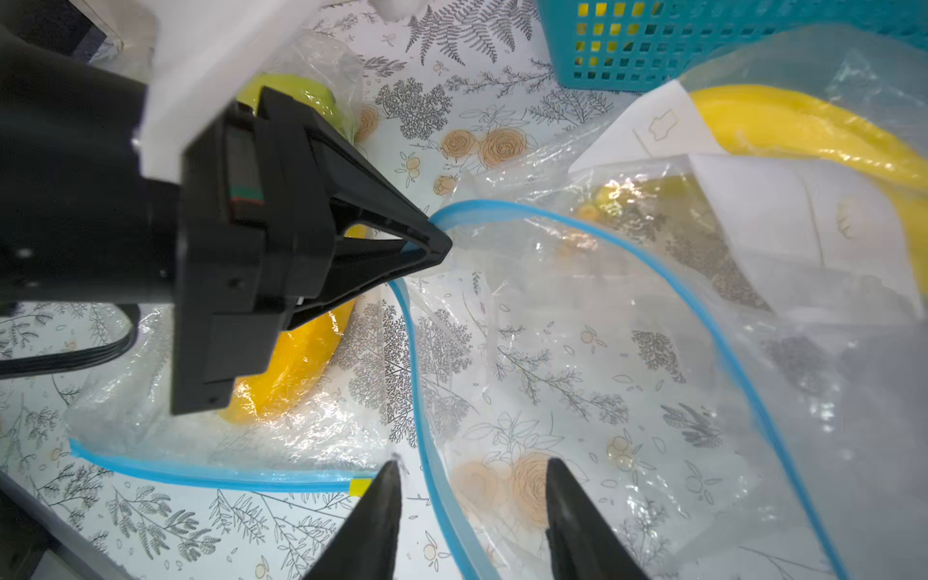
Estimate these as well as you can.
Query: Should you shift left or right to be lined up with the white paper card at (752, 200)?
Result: Right
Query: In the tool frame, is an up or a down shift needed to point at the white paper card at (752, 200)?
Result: Up
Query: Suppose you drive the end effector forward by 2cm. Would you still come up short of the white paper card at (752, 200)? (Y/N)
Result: Y
